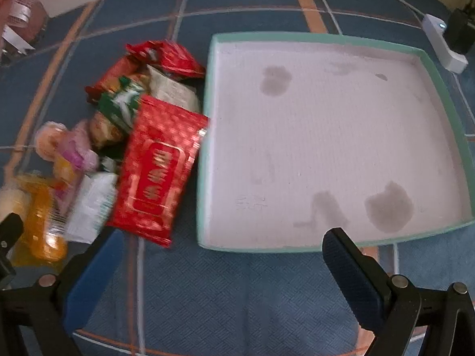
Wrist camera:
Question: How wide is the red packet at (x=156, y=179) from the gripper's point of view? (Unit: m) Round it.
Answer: 0.06 metres

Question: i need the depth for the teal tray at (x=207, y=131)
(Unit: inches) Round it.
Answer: 8 inches

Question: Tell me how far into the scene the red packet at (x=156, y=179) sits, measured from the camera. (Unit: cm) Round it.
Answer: 19 centimetres

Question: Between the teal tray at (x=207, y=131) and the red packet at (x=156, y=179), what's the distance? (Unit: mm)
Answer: 60 millimetres

